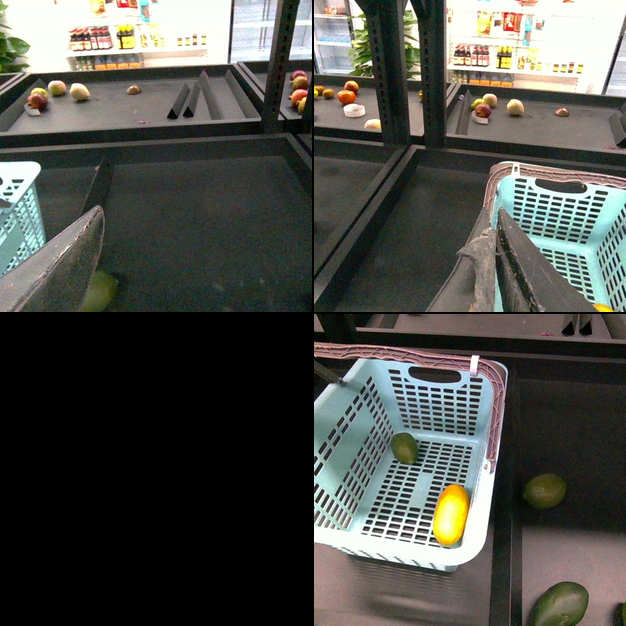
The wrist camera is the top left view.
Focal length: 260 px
Q: Operator check: the basket near x=6, y=215 left or right of TCP?
Options: right | left
A: left
Q: Depth to the basket near x=6, y=215, please.
Options: 822 mm | 379 mm
A: 379 mm
